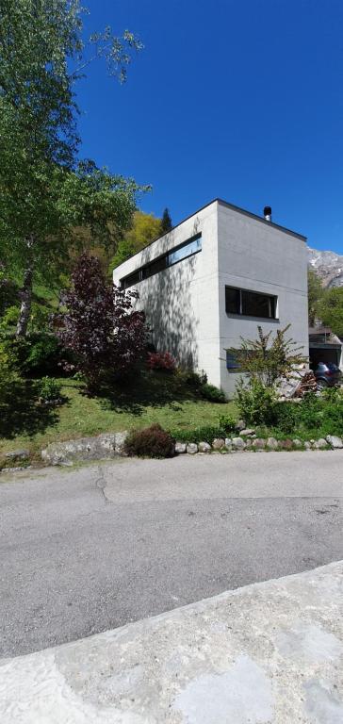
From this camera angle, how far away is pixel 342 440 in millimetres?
6863

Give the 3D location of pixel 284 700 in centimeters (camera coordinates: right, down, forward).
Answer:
(57, 173, 148)

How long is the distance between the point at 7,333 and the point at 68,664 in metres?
7.00

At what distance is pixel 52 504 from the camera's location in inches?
159

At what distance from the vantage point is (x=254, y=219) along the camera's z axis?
11930mm

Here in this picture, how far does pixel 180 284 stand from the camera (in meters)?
12.6

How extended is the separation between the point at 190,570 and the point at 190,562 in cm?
12

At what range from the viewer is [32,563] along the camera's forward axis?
281 cm

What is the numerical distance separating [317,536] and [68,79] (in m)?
14.2

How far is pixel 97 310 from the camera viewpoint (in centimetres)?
758

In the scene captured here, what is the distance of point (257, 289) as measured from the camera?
39.3 feet

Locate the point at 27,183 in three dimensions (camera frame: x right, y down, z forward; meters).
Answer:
(-4.38, -5.44, 8.83)

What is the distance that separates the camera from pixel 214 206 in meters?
10.8

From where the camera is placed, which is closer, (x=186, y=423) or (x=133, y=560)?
(x=133, y=560)

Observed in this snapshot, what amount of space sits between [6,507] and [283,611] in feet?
11.8

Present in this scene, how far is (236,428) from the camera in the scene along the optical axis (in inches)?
279

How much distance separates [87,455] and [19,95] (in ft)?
37.5

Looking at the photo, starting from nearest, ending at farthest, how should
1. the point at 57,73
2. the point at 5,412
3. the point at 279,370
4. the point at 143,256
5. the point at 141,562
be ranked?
the point at 141,562, the point at 5,412, the point at 279,370, the point at 57,73, the point at 143,256

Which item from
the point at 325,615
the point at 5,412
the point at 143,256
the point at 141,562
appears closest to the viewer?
the point at 325,615

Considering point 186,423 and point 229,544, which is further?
point 186,423

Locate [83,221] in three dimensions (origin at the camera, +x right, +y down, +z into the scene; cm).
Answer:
(-316, -505, 1039)

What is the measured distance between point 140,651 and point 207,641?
0.43m

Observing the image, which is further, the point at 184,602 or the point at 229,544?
the point at 229,544
